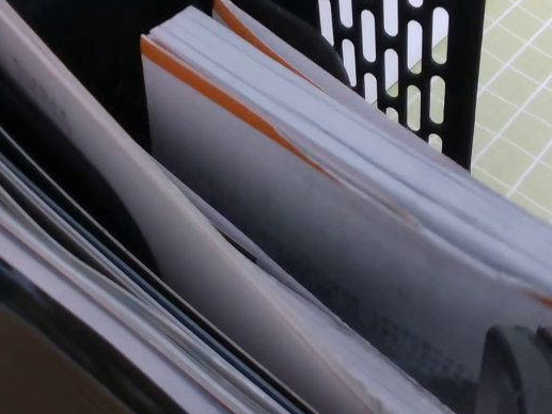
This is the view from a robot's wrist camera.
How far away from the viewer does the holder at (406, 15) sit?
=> Around 0.290 meters.
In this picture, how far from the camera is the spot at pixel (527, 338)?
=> Around 0.108 meters.
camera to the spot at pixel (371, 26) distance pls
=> Around 0.308 meters.
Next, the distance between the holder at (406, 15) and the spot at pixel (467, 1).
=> Around 0.032 meters.
